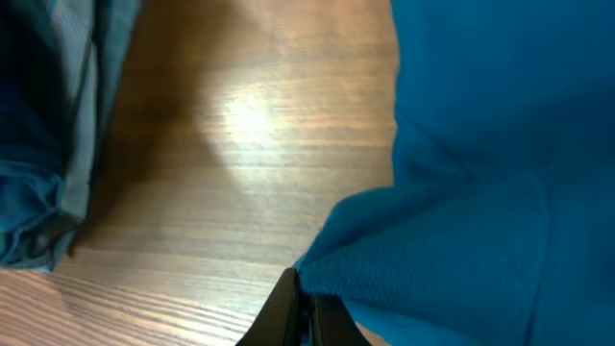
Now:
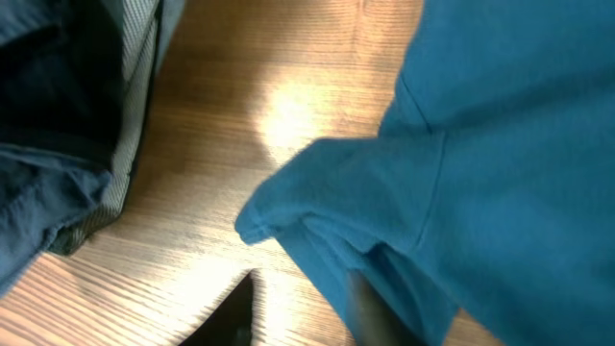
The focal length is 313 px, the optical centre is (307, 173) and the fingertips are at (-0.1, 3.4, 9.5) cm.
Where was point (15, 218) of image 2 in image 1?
out of view
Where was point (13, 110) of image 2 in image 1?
out of view
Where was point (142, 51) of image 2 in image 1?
[85, 71]
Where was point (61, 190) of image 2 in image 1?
[21, 197]
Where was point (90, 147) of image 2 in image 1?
[36, 154]
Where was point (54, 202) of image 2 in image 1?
[12, 207]
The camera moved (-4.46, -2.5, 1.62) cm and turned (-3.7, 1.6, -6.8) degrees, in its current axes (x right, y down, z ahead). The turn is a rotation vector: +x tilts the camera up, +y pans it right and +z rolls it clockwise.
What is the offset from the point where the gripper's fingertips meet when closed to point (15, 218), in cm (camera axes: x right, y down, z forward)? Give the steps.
In image 1: out of view, so can't triangulate
Estimated depth ~ 15.5 cm
Right of the camera ~ -14.7 cm
Down from the camera ~ 2.2 cm
Offset = (right, down, depth) - fingertips = (-14.7, 2.2, 15.5) - (-0.1, 3.4, 9.5) = (-14.6, -1.2, 6.0) cm
Is that point where the fingertips would close? no
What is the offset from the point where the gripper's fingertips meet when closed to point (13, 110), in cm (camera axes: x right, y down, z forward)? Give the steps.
In image 1: out of view, so can't triangulate
Estimated depth ~ 12.5 cm
Right of the camera ~ -11.9 cm
Down from the camera ~ -2.6 cm
Offset = (right, down, depth) - fingertips = (-11.9, -2.6, 12.5) - (-0.1, 3.4, 9.5) = (-11.8, -6.0, 3.0) cm
Is that point where the fingertips would close? no
